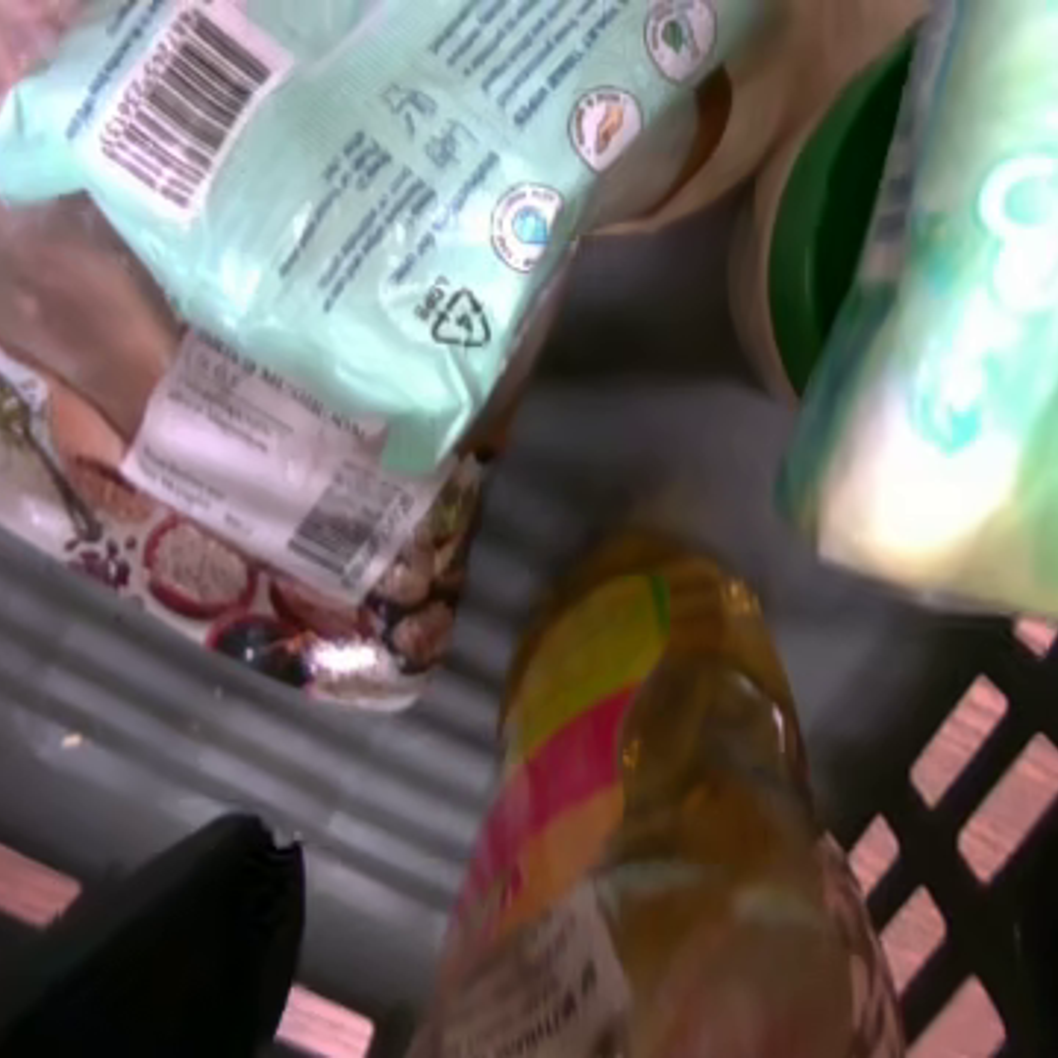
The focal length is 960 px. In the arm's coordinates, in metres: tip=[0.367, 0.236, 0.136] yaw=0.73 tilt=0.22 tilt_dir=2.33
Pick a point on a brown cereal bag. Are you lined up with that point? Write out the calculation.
Brown cereal bag: pixel (69, 415)
Going straight down, the gripper lands at: (617, 869)
Gap right in the picture: about -0.104 m
Gap up in the picture: about 0.032 m
Picture right, in the arm's axes = (cos(yaw), sin(yaw)) = (cos(0.73), sin(0.73)) = (0.745, 0.667)
Picture up, in the arm's axes = (-sin(yaw), cos(yaw)) = (-0.667, 0.745)
Move = gap right * picture right + gap up * picture up = -0.104 * (0.745, 0.667) + 0.032 * (-0.667, 0.745) = (-0.099, -0.046) m
New position = tip + move = (0.367, 0.236) + (-0.099, -0.046) = (0.268, 0.190) m
Length of the move = sqrt((-0.099)^2 + (-0.046)^2) = 0.109 m
Lined up (within 0.02 m)? 0.109 >= 0.02, so no
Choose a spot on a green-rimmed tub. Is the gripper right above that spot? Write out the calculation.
Green-rimmed tub: pixel (815, 207)
Going straight down, the gripper lands at: (617, 869)
Gap right in the picture: about 0.023 m
Gap up in the picture: about 0.066 m
Picture right, in the arm's axes = (cos(yaw), sin(yaw)) = (cos(0.73), sin(0.73)) = (0.745, 0.667)
Picture up, in the arm's axes = (-sin(yaw), cos(yaw)) = (-0.667, 0.745)
Move = gap right * picture right + gap up * picture up = 0.023 * (0.745, 0.667) + 0.066 * (-0.667, 0.745) = (-0.027, 0.065) m
New position = tip + move = (0.367, 0.236) + (-0.027, 0.065) = (0.340, 0.301) m
Length of the move = sqrt((-0.027)^2 + 0.065^2) = 0.070 m
Lined up (within 0.02 m)? 0.070 >= 0.02, so no
